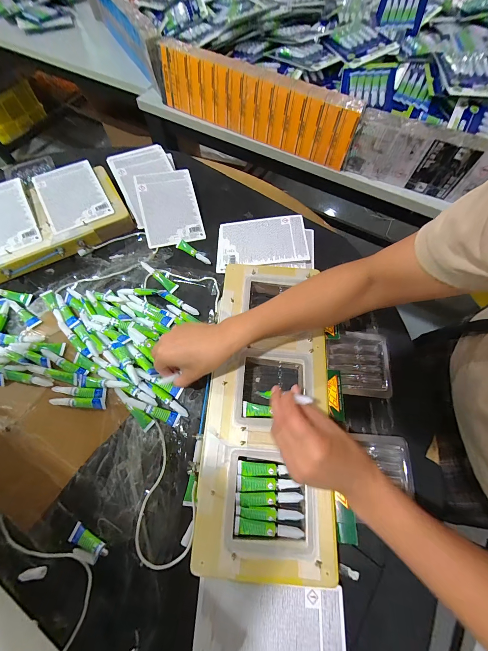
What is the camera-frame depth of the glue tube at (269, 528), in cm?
31.1
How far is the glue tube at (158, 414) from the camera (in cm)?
38.1
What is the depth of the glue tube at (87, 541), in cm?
32.3
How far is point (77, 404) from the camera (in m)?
0.376
